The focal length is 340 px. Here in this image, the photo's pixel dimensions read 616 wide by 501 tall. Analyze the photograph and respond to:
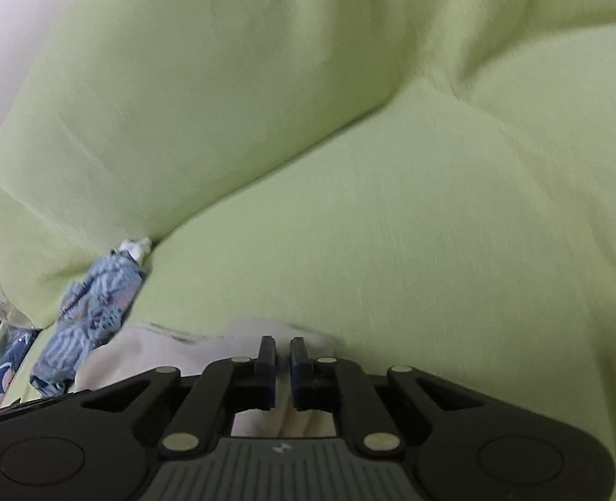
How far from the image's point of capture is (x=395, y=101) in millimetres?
408

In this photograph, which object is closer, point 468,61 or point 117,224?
point 468,61

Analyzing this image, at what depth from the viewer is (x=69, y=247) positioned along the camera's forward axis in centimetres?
62.9

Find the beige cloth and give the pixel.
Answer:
(136, 358)

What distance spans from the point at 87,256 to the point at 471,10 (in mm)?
800

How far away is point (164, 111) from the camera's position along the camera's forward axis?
415 mm

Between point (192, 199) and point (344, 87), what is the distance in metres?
0.281

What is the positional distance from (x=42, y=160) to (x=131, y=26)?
12.88 inches

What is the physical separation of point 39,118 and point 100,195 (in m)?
0.190

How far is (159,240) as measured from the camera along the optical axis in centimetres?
58.6

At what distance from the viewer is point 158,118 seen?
16.61 inches

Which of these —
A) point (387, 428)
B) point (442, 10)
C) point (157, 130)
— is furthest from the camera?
point (157, 130)

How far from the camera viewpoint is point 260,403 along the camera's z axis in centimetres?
8.8

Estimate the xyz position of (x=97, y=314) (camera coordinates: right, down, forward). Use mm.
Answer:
(-298, 87, 418)

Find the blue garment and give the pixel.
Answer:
[90,316]

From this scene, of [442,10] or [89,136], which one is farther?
[89,136]

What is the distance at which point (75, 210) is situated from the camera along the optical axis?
1.804 ft

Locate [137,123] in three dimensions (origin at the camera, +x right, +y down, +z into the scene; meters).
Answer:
(-0.240, -0.186, 0.427)

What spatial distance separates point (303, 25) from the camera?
0.336 metres
